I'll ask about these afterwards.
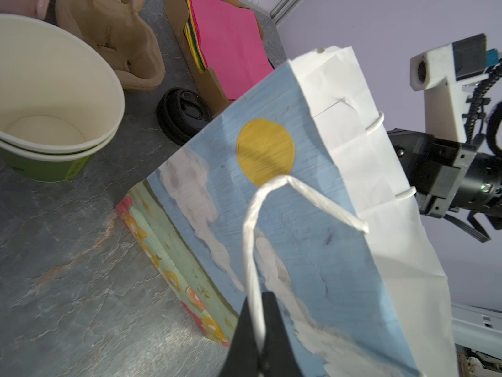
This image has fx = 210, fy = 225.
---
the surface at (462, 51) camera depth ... 181 millimeters
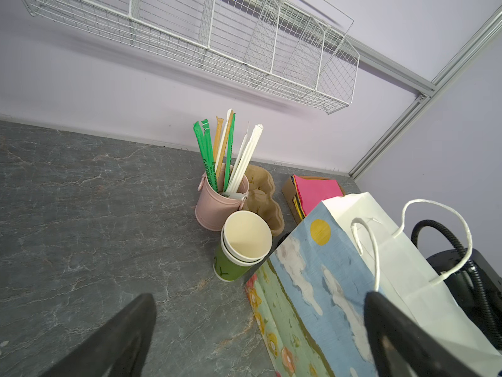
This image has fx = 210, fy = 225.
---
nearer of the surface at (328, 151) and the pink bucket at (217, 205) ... The pink bucket at (217, 205)
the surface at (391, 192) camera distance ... 826 millimeters
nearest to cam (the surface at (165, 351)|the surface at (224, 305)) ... The surface at (165, 351)
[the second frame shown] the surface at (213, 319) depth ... 380 millimeters
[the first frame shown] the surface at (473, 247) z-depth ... 551 millimeters
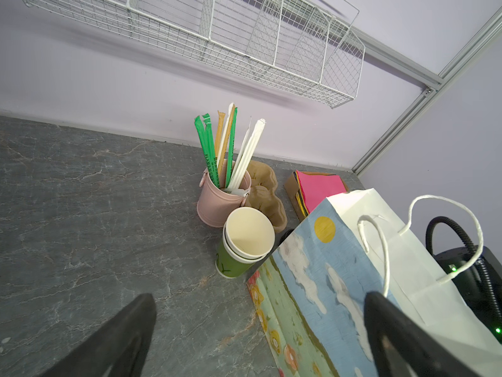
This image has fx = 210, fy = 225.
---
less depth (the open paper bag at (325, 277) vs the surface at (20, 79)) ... The open paper bag at (325, 277)
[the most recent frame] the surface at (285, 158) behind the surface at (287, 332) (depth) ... 471 millimeters
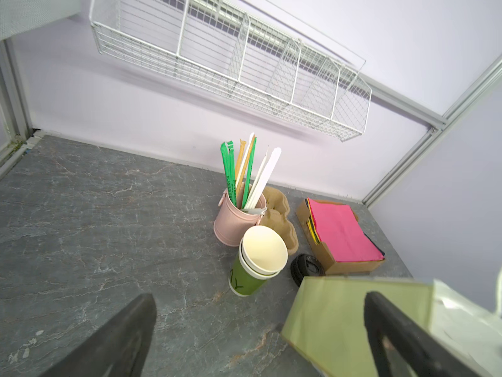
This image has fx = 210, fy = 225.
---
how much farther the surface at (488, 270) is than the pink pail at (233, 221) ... 134 millimeters
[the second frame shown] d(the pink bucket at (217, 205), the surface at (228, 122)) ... 158 millimeters
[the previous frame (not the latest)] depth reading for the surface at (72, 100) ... 499 millimeters
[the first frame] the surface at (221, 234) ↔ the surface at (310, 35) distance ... 753 millimeters
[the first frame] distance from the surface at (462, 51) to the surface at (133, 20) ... 371 millimeters
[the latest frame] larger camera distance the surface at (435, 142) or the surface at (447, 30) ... The surface at (435, 142)
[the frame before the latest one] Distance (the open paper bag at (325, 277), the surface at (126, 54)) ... 556 millimeters
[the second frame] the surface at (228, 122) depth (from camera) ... 422 millimeters
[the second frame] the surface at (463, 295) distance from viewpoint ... 293 millimeters
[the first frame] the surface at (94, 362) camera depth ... 220 millimeters
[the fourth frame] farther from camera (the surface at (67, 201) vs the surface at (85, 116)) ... The surface at (85, 116)
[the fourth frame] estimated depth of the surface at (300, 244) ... 604 millimeters
